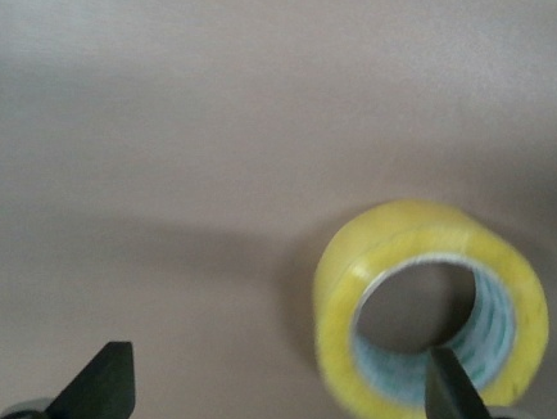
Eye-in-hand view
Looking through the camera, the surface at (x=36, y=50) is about 0.251 metres away.
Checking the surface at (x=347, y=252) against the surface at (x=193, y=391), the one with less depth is the surface at (x=347, y=252).
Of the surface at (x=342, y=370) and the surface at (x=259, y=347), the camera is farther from the surface at (x=259, y=347).
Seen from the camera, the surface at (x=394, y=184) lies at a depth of 0.262 metres.
